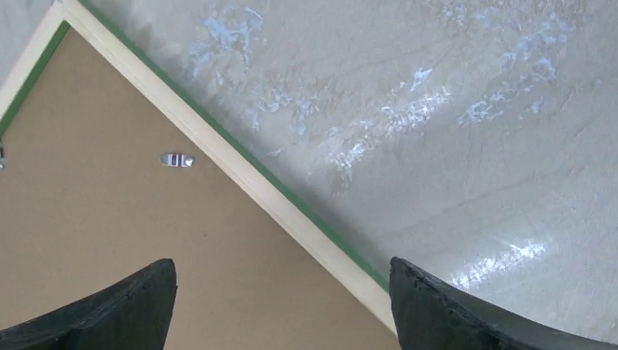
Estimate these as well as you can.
Depth check: which is nearer the camera, the spot at pixel (585, 347) or the spot at pixel (613, 15)? Reply in plain English.
Answer:
Weighing the spot at pixel (585, 347) against the spot at pixel (613, 15) for camera distance, the nearer is the spot at pixel (585, 347).
I wonder if the spot at pixel (448, 309) is further away from the camera than the spot at pixel (362, 117). Yes or no?
Answer:
no
Give me the depth of the spot at pixel (265, 186). Answer in cm. Reply in plain English.
Answer:
The camera sees the spot at pixel (265, 186) at a depth of 24.3 cm.
How much distance lies between the spot at pixel (362, 117) and the spot at pixel (448, 309), point to point? Answer in cm. Reply in plain English.
Answer:
A string stretched from the spot at pixel (362, 117) to the spot at pixel (448, 309) would measure 16.6 cm.
So how far away from us is the spot at pixel (387, 178) in this picture? Answer in cm. Reply in plain English.
Answer:
From the viewpoint of this photo, the spot at pixel (387, 178) is 24.6 cm away.
Looking at this photo, what's the depth of the spot at pixel (497, 12)? Answer in cm. Reply in plain English.
Answer:
In this image, the depth of the spot at pixel (497, 12) is roughly 23.4 cm.
